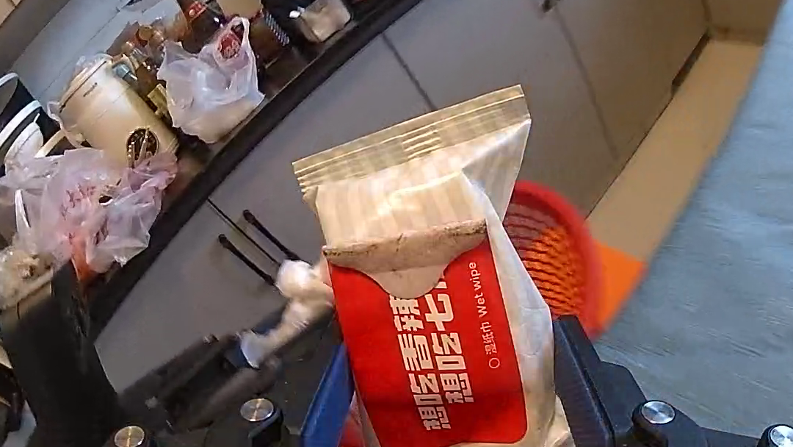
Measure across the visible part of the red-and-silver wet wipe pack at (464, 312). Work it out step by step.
True span ≈ 5.0 cm
Endpoints: (344, 338), (540, 296)
Apparent span = √((540 − 344)² + (338 − 296)²) = 200 px
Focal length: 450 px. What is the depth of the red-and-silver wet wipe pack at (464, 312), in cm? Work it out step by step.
Depth = focal length × true span ÷ apparent span = 450 × 5.0 ÷ 200 = 11.2 cm
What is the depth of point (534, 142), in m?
0.992
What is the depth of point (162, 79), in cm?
69.9
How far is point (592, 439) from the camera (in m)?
0.075
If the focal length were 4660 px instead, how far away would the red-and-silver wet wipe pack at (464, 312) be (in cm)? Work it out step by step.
Depth = focal length × true span ÷ apparent span = 4660 × 5.0 ÷ 200 = 116.5 cm
